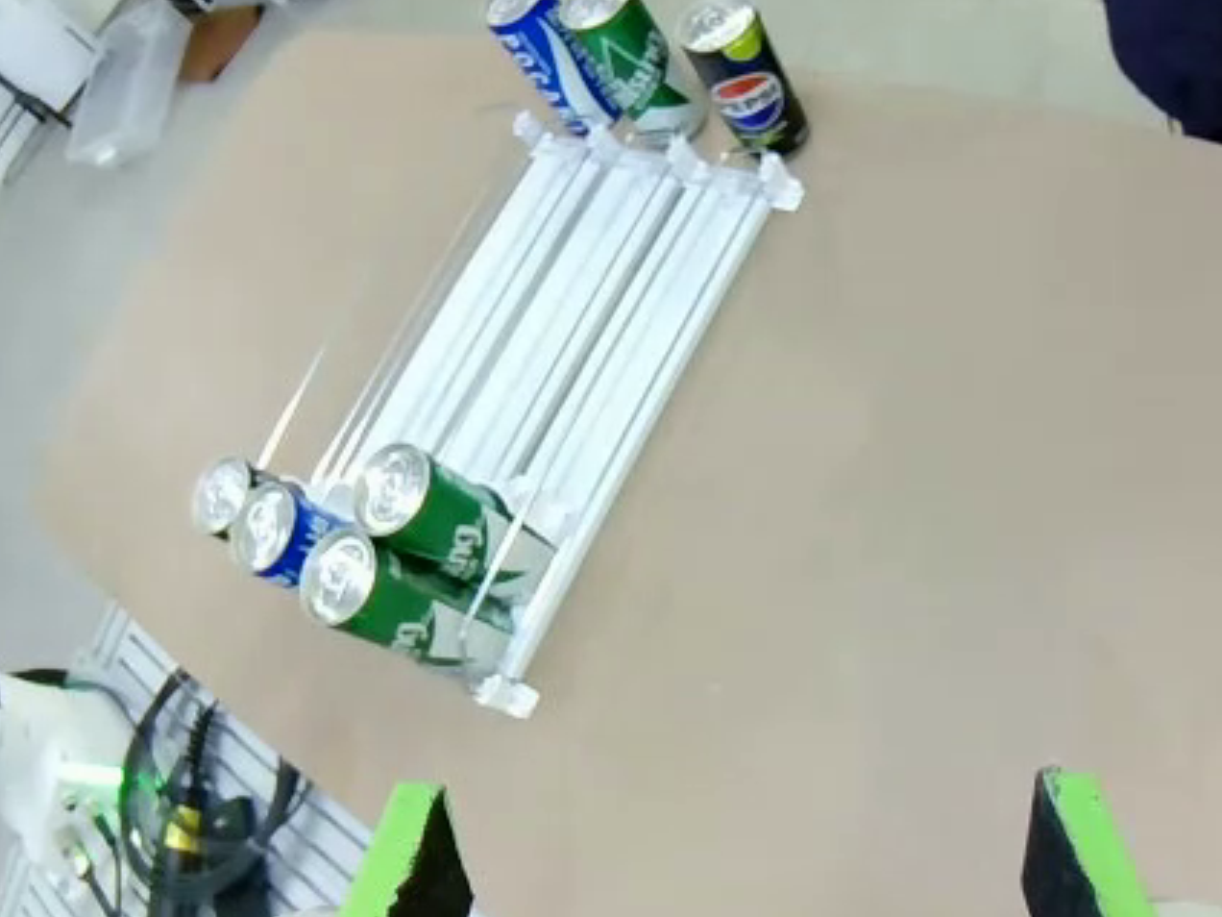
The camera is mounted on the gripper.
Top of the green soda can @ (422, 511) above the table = 146 mm
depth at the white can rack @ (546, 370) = 676 mm
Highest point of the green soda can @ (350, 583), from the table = 146 mm
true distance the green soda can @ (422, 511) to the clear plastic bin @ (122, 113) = 3012 mm
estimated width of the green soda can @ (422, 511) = 47 mm
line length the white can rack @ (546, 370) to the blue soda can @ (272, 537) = 222 mm
